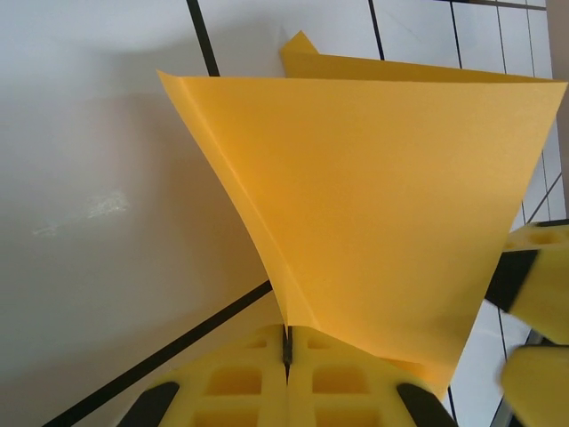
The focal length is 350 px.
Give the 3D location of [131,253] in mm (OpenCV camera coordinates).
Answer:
(-39, 10, 90)

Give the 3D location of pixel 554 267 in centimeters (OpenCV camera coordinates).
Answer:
(9.8, 1.9, 12.5)

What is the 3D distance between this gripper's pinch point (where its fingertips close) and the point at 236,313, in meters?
0.024

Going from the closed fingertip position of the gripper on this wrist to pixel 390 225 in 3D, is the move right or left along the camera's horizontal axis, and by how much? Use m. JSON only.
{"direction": "right", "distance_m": 0.026}

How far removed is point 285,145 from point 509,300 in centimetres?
11.2

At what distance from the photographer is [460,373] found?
22.6 centimetres

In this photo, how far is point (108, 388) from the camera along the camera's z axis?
8.5 cm

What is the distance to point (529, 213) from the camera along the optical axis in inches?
13.59

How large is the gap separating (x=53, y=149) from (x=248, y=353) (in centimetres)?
6.3

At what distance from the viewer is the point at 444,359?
0.119 meters

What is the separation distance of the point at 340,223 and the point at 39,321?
0.240 ft

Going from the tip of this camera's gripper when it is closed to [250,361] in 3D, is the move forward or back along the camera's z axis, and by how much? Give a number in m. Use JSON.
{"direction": "back", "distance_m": 0.023}

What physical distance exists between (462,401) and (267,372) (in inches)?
8.69

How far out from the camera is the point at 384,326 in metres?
0.110

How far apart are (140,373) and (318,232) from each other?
5.9 centimetres

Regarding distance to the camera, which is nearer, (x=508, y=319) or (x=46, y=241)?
(x=46, y=241)

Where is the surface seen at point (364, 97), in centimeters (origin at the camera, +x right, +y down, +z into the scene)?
(1.7, -2.5, 7.5)

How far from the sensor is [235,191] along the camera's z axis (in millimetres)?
90

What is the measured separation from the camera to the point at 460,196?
3.36 inches

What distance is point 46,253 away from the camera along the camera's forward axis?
0.077m

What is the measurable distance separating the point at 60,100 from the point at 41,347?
0.055 meters

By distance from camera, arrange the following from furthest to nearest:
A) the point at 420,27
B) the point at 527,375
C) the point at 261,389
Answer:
the point at 420,27, the point at 527,375, the point at 261,389

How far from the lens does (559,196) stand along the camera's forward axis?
443 mm

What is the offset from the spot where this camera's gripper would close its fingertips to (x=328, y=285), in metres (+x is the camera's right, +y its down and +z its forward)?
(0.012, -0.014, 0.009)

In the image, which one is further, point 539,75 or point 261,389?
point 539,75

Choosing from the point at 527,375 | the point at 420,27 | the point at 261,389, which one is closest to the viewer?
the point at 261,389
